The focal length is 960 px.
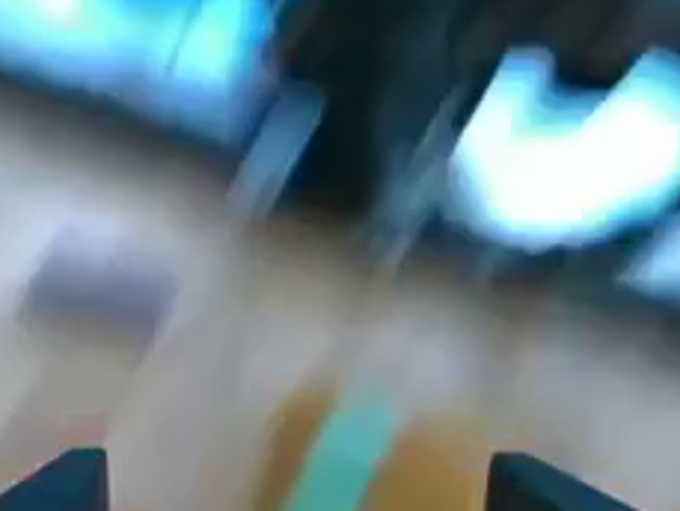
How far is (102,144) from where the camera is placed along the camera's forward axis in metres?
0.662

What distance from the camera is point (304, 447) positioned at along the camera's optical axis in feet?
1.440

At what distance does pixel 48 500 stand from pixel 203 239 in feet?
1.744

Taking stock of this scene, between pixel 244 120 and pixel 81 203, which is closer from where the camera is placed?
pixel 81 203

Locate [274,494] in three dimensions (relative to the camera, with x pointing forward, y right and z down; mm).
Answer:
(444, -32, 112)

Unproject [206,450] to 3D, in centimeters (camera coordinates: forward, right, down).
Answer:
(48.2, -6.9, 10.0)

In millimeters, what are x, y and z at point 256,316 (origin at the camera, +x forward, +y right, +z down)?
(574, -52, 37)

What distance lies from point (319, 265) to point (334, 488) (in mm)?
222

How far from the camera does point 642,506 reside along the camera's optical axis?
551mm

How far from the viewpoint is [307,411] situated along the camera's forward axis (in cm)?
45.3

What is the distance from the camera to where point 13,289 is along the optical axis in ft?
1.733

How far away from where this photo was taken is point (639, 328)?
686 mm

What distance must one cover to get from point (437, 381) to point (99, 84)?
32.0cm

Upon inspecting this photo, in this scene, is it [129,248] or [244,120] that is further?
[244,120]

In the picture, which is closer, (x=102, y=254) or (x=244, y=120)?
(x=102, y=254)

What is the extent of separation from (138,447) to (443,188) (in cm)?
29.8

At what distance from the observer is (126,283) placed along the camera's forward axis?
55.5 centimetres

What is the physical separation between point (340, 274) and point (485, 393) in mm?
121

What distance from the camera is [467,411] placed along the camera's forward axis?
56.8cm

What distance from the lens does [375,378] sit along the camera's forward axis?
0.564 m
